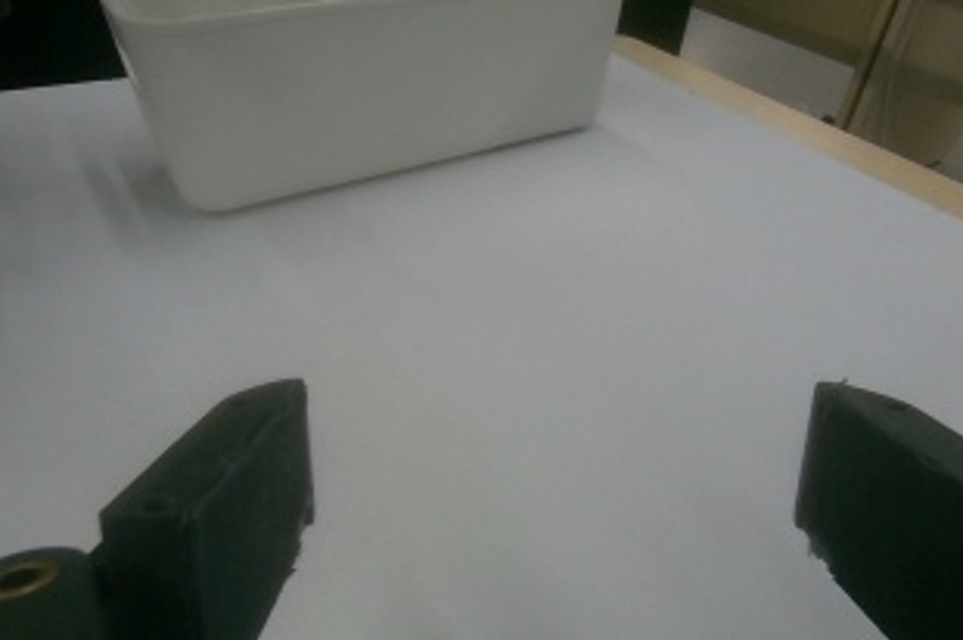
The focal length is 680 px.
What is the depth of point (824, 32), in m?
1.400
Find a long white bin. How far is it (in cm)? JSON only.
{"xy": [302, 97], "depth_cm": 32.3}
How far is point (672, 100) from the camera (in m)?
0.467
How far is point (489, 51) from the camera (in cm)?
36.0
